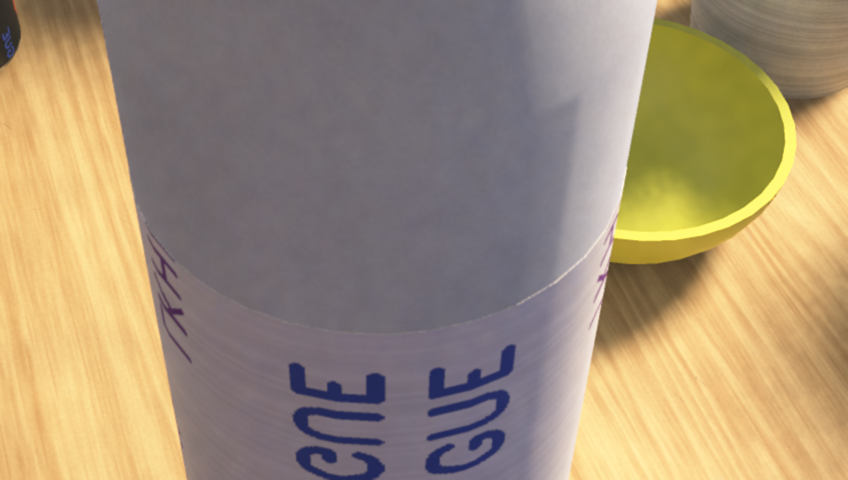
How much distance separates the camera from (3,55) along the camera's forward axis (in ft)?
1.44

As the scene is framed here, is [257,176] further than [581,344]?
No

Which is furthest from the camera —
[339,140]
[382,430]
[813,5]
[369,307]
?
[813,5]

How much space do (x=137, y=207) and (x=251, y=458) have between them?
0.150ft

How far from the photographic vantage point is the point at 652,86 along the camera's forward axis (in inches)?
16.94

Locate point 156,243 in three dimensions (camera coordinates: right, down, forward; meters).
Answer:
(-0.039, 0.001, 0.202)

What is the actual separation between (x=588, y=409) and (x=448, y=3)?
22.3cm

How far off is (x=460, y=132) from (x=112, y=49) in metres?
0.05

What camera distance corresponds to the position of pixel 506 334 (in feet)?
0.65

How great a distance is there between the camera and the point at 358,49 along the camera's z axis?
159 millimetres

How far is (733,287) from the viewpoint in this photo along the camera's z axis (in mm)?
395

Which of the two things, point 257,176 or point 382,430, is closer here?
point 257,176

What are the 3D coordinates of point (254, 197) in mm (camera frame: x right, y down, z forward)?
(-21, -5, 175)

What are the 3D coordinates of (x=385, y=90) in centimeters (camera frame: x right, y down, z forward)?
(-0.4, -1.7, 16.1)

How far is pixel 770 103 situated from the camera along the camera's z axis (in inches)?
15.87

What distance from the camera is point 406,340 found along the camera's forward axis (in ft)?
0.63

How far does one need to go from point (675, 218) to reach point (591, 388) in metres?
0.07

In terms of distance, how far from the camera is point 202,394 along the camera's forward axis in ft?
0.72

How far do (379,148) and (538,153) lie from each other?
0.02 metres

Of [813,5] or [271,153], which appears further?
[813,5]

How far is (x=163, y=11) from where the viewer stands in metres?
0.17

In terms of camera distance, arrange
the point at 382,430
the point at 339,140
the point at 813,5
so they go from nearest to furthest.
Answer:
the point at 339,140, the point at 382,430, the point at 813,5

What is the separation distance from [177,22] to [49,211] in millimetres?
255
